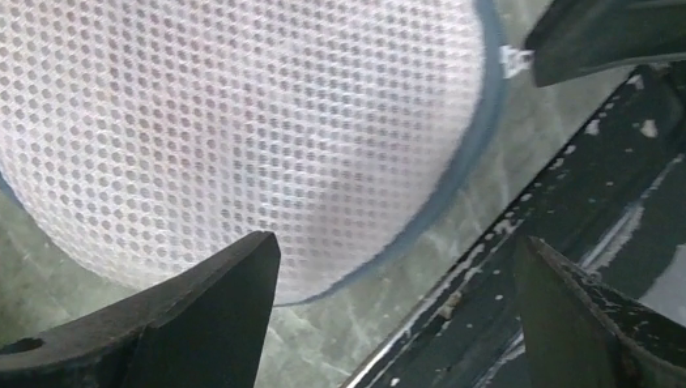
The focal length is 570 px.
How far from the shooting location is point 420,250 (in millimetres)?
318

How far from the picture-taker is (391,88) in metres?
0.173

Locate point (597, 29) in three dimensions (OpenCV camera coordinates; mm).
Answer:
(75, -49, 157)

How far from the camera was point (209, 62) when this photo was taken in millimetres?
176

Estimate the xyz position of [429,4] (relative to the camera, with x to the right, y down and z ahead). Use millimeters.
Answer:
(27, -58, 169)

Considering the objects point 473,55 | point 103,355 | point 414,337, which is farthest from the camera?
point 414,337

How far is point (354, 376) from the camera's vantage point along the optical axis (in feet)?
1.058

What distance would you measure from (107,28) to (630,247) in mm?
314

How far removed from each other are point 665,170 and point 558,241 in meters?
0.086

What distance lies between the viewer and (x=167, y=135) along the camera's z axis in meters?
0.176

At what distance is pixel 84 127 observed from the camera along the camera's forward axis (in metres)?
0.173

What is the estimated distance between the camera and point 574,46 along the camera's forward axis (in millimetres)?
162

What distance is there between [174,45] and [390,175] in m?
0.075

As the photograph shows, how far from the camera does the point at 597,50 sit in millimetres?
165

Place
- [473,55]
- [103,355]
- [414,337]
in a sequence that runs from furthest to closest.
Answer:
1. [414,337]
2. [473,55]
3. [103,355]

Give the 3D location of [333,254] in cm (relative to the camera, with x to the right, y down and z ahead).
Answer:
(-0.2, 1.8, 17.5)

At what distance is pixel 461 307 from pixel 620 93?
0.162 meters

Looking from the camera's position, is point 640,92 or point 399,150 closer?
point 399,150

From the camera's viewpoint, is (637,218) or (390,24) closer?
(390,24)

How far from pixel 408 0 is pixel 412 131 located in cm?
4.0

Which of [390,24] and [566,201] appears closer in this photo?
[390,24]

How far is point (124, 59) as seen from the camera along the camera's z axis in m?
0.173
